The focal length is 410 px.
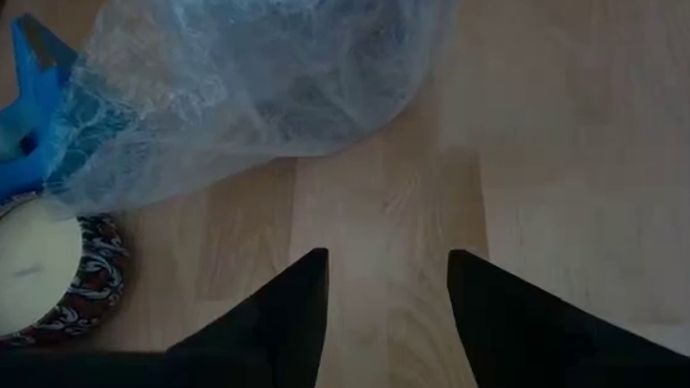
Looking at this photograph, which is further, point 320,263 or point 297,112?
point 297,112

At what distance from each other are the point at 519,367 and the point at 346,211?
121mm

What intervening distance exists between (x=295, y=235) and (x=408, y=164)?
62 millimetres

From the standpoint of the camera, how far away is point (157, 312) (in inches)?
7.06

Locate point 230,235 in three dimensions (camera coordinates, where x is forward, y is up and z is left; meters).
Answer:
(0.188, -0.019, 0.053)

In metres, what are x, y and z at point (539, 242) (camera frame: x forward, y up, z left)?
(0.169, -0.021, -0.082)

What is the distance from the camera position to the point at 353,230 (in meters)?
0.181

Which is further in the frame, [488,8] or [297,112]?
[488,8]

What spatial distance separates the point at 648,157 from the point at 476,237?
8.5 centimetres

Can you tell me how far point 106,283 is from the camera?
0.165m

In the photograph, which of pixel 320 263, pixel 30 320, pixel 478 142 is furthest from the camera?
pixel 478 142

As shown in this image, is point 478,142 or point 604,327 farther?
point 478,142

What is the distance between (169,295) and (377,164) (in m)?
0.112

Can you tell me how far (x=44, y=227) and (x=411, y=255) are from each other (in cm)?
15.2

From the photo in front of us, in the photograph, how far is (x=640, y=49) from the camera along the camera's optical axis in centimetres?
19.5

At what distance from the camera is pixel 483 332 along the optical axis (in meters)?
0.083

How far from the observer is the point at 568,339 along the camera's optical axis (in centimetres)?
5.9

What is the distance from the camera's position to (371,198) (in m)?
0.185

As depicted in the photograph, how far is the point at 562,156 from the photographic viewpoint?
7.12 inches

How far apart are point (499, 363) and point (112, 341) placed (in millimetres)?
169

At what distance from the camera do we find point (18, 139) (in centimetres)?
17.7

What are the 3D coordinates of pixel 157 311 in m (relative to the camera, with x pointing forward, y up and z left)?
(0.179, -0.052, 0.083)

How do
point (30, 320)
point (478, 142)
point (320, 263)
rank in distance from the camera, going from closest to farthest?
point (320, 263) < point (30, 320) < point (478, 142)
